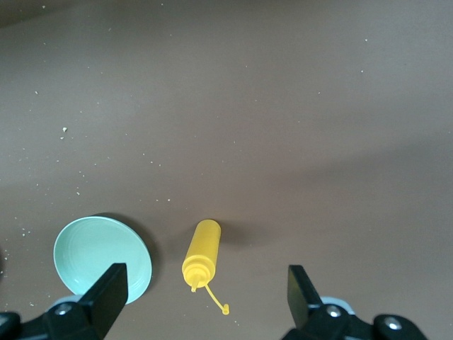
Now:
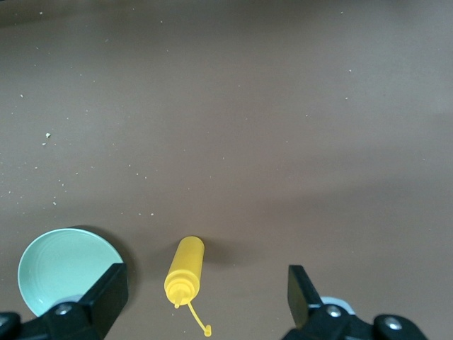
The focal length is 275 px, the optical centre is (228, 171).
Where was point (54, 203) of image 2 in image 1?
[78, 193]
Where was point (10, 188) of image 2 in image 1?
[37, 180]
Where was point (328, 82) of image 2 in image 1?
[342, 55]
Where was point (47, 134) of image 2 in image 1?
[64, 129]
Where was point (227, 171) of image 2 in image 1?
[239, 154]
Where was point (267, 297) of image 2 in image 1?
[284, 275]
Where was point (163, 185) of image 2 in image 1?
[177, 172]
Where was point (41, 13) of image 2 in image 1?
[43, 6]
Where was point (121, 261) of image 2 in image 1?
[143, 244]
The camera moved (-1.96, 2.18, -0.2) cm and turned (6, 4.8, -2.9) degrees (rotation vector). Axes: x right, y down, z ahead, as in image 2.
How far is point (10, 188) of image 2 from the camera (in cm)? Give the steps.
Same point in image 1: (37, 180)
Lens distortion: small
Without the rotation = (37, 180) rotated by (-6, -4.8, 2.9) degrees = (-2, 200)
Parallax in x = -2 - 10 = -12 px
Pixels from centre = -2 - 228 = -230 px
Depth = (focal length × move right - pixels from centre × move ahead) / parallax = (275 × (-1.96) - (-230) × (-0.2)) / (-12) = (-539 - 46) / (-12) = -585 / (-12) = 48.8 cm
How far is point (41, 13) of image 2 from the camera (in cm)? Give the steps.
Same point in image 1: (43, 6)
Lens distortion: small
Without the rotation = (43, 6) rotated by (-6, -4.8, 2.9) degrees = (28, 25)
Parallax in x = 28 - 41 = -13 px
Pixels from centre = 28 - 228 = -200 px
Depth = (focal length × move right - pixels from centre × move ahead) / parallax = (275 × (-1.96) - (-200) × (-0.2)) / (-13) = (-539 - 40) / (-13) = -579 / (-13) = 44.5 cm
